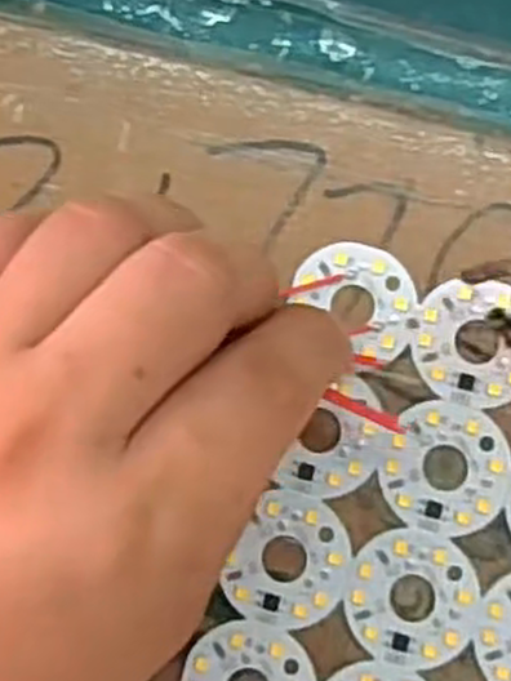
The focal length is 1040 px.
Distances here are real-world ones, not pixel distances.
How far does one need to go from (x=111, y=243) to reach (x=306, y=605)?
104 millimetres

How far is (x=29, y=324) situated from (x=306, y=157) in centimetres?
9.7

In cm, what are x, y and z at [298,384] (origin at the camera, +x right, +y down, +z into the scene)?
(0.8, 0.8, 20.0)

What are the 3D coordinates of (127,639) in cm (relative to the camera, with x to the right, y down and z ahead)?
(-2.2, 5.1, 18.4)

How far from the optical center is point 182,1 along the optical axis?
0.260m

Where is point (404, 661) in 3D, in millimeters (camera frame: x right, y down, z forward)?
(34, 73, 250)

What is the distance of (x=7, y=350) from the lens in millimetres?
186

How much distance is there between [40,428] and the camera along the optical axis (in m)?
0.177

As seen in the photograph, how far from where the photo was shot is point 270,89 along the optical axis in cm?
25.8

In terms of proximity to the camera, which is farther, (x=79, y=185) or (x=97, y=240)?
(x=79, y=185)

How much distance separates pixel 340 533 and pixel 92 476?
9.2cm

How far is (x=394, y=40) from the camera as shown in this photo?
26.1cm

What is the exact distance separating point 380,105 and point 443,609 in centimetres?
12.2

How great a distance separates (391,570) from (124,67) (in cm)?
13.8

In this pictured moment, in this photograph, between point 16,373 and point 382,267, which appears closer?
point 16,373

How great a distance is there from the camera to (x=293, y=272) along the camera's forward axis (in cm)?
25.6

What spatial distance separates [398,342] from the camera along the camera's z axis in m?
0.253

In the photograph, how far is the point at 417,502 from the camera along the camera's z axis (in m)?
0.251

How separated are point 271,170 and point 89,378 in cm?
9.6

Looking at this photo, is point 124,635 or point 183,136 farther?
point 183,136

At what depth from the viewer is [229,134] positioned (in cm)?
25.7
